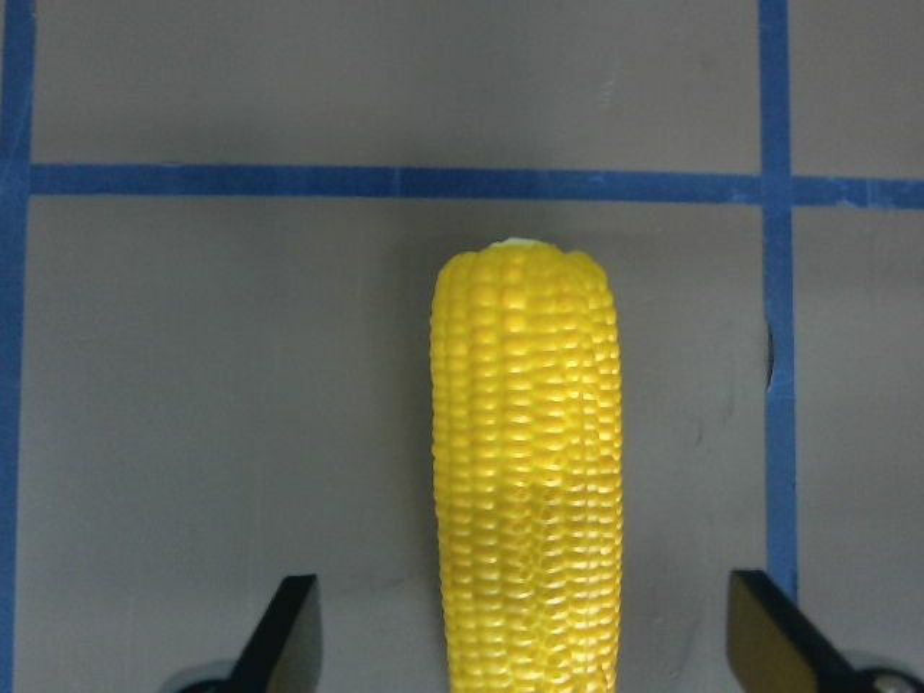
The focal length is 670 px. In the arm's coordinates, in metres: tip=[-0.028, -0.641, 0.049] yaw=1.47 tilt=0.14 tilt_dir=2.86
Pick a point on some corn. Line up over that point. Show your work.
Corn: at (524, 350)
Going straight down, the gripper lands at: (517, 587)
Offset right in the picture ≈ 0.002 m
Offset up in the picture ≈ 0.058 m
Picture right, in the arm's axes = (cos(yaw), sin(yaw)) = (cos(1.47), sin(1.47)) = (0.101, 0.995)
Picture up, in the arm's axes = (-sin(yaw), cos(yaw)) = (-0.995, 0.101)
Move = offset right × picture right + offset up × picture up = 0.002 × (0.101, 0.995) + 0.058 × (-0.995, 0.101) = (-0.058, 0.008) m
Goal = tip + move = (-0.028, -0.641) + (-0.058, 0.008) = (-0.086, -0.633) m
Distance to move = √((-0.058)² + 0.008²) = 0.059 m
Lined up already (within 0.02 m)? 0.059 ≥ 0.02, so no
